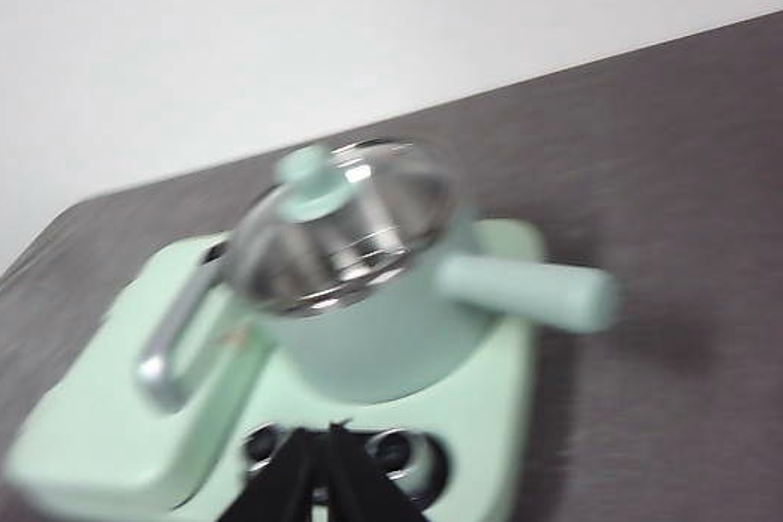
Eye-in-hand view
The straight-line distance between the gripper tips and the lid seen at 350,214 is twenty-nine centimetres.
